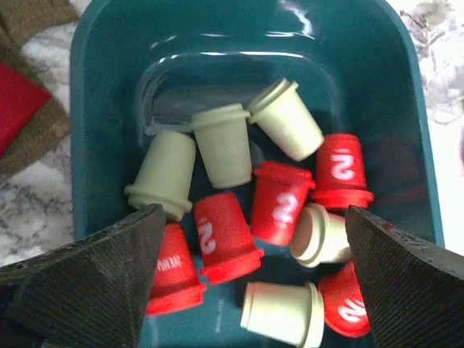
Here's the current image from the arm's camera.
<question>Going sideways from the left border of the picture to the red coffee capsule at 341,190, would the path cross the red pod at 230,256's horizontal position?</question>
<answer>yes</answer>
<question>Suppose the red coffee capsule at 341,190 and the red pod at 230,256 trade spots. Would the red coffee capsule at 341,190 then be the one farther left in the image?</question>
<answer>yes</answer>
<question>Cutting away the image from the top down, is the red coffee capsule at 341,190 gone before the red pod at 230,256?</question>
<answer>yes</answer>
